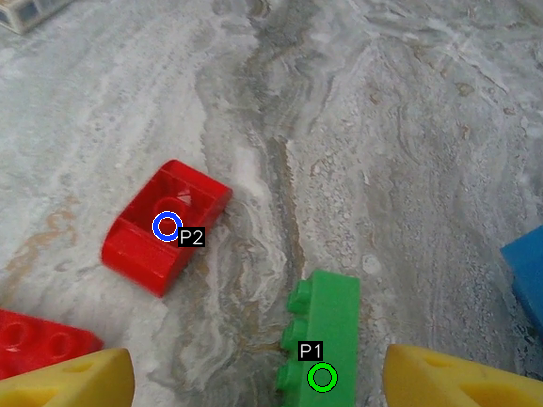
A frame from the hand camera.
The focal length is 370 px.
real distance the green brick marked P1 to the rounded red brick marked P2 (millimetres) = 86
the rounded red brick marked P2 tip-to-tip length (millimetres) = 58
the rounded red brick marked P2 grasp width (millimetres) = 35
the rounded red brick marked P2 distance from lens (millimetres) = 158
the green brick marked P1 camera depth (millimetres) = 127
